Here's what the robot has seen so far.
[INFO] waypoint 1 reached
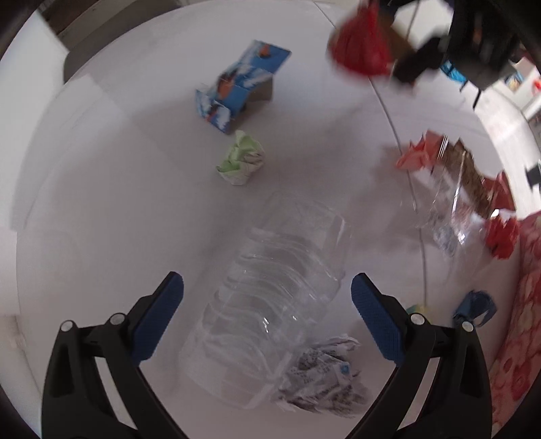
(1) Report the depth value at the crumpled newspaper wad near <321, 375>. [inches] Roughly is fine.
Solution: 5 inches
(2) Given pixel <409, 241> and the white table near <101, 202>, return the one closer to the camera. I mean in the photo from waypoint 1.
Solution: pixel <409, 241>
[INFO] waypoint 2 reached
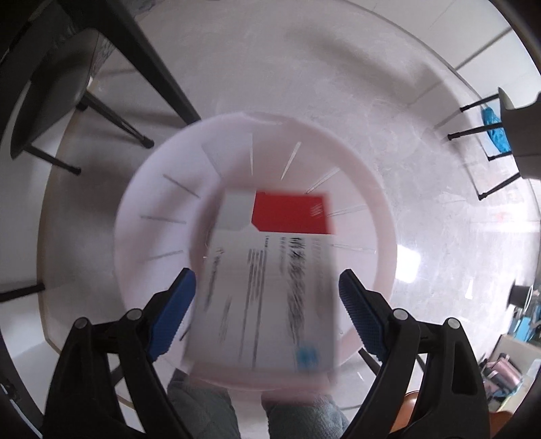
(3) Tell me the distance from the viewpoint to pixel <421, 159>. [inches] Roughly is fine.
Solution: 27 inches
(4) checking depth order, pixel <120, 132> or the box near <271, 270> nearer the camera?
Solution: the box near <271, 270>
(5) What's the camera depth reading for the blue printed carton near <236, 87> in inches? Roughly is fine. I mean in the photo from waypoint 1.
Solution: 6 inches
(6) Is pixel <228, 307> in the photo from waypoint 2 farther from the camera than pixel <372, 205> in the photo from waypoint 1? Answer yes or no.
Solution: no
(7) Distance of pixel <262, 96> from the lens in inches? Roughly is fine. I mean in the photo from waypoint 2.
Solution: 26 inches
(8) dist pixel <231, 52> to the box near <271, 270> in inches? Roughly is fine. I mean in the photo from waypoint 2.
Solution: 36 inches
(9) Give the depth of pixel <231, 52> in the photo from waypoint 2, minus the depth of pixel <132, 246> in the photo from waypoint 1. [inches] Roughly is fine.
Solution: 20 inches
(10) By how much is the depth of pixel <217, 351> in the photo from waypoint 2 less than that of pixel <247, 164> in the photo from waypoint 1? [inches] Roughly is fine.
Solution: 2 inches
